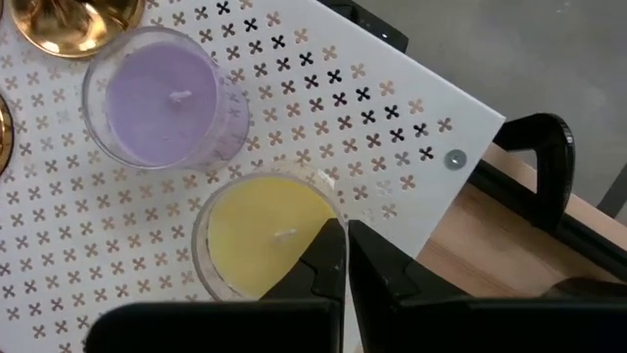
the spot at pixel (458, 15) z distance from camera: 1.10 m
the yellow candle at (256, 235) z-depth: 0.11 m
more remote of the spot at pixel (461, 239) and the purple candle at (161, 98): The spot at pixel (461, 239)
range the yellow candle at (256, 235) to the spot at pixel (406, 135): 0.08 m
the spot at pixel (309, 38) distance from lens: 0.15 m
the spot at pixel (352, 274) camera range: 0.09 m
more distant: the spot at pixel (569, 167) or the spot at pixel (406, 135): The spot at pixel (569, 167)
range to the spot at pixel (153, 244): 0.15 m
